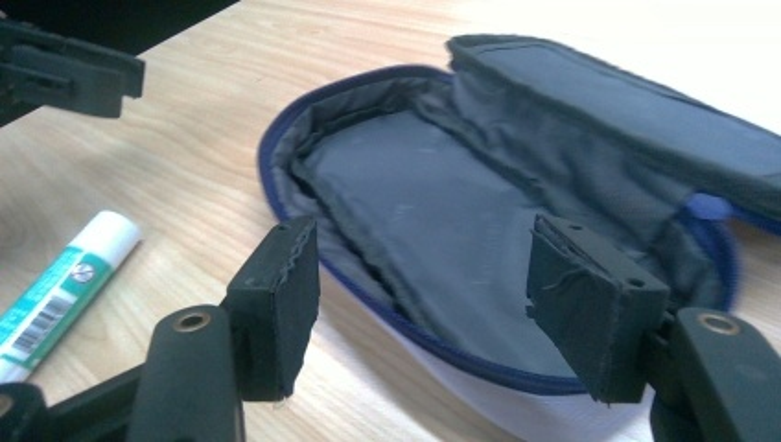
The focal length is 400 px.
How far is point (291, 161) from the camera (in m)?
0.233
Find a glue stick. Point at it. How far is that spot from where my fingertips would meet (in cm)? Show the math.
Where the fingertips would meet: pixel (421, 244), depth ≈ 11.2 cm
Glue stick: pixel (63, 291), depth ≈ 19.4 cm
Forward = object depth - fingertip depth = 19.4 - 11.2 = 8.2 cm
Right of the fingertips ≈ -16.8 cm
Down from the fingertips ≈ 2.8 cm
Total distance = sqrt(forward^2 + right^2 + down^2) = sqrt(8.2^2 + (-16.8)^2 + 2.8^2) = 18.9 cm
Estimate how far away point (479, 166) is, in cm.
22.8
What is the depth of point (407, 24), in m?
0.381
